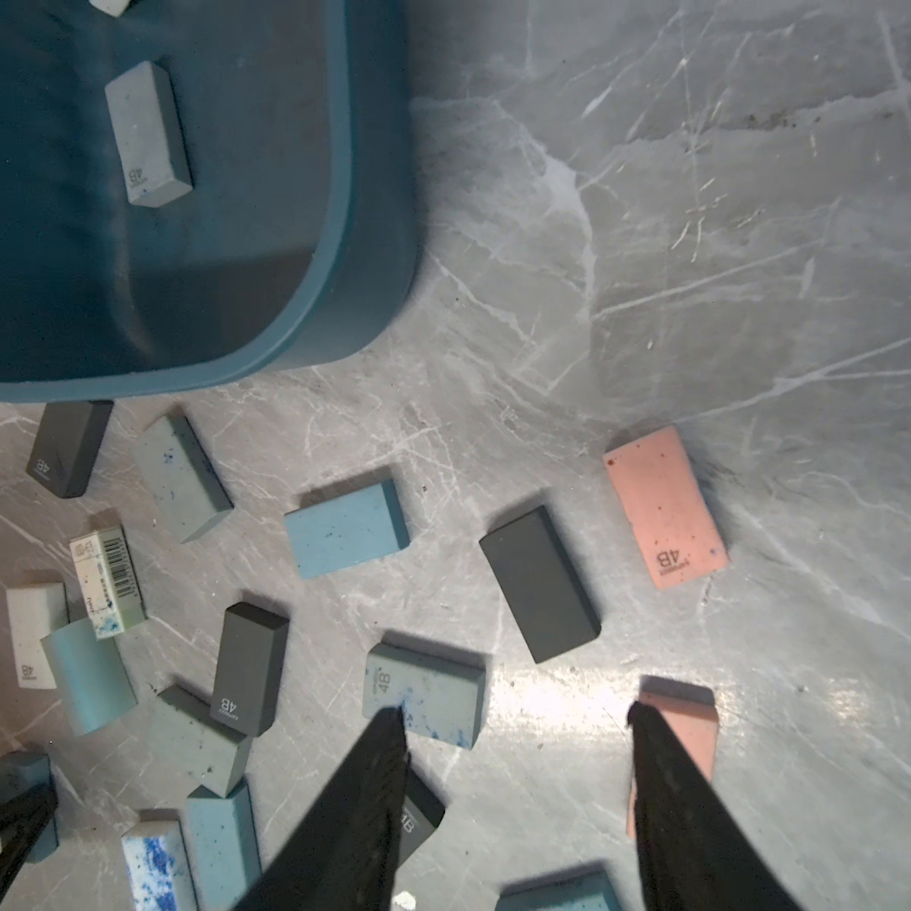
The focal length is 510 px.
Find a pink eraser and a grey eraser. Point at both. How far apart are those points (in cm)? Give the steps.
Pink eraser: pixel (653, 479), depth ≈ 16.2 cm
Grey eraser: pixel (142, 99), depth ≈ 19.8 cm
Difference in the image plane ≈ 23.2 cm
Depth difference = 19.8 - 16.2 = 3.6 cm
Total distance = √(difference in the image plane² + depth difference²) = √(23.2² + 3.6²) = 23.5 cm
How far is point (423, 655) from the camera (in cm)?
19.3
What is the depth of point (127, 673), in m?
0.234
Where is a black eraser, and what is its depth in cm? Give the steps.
Location: (527, 555)
Edge pixels: (506, 601), (574, 569)
Span in pixels = √((574 - 506)² + (601 - 569)²) = 75 px
Physical span ≈ 2.6 cm
Distance = focal length · physical span / span in pixels = 510 · 2.6 / 75 = 17.7 cm
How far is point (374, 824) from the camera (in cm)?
7.6
